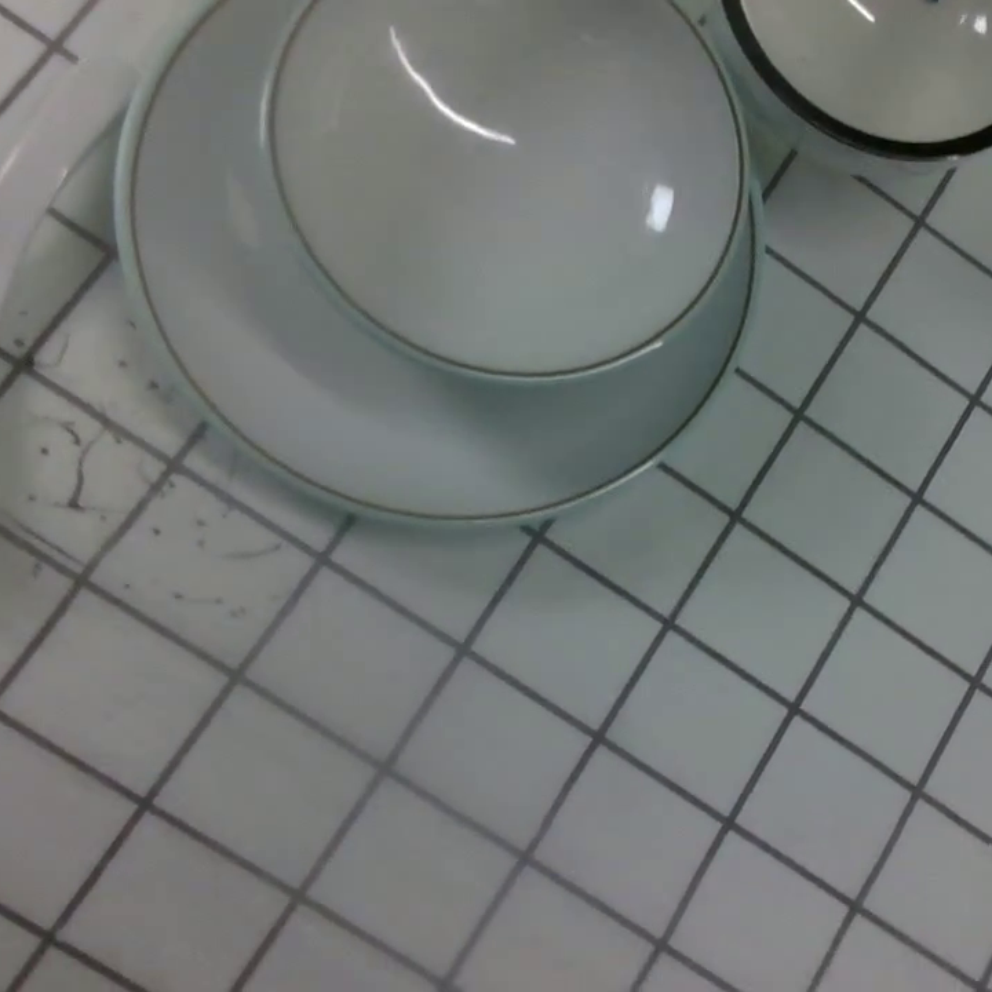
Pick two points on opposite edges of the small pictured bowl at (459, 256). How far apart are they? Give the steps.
Physical size: about 12.9 cm
Edge pixels: (279, 191), (746, 191)
Size in the image = 746 - 279 = 467 px
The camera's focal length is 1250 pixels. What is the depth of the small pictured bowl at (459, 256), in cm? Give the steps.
Distance = focal length * physical size / size in the image = 1250 * 12.9 / 467 = 34.5 cm
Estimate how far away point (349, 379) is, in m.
0.363
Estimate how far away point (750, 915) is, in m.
0.385
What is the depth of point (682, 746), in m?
0.386
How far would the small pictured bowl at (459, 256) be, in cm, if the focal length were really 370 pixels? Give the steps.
Distance = focal length * physical size / size in the image = 370 * 12.9 / 467 = 10.2 cm
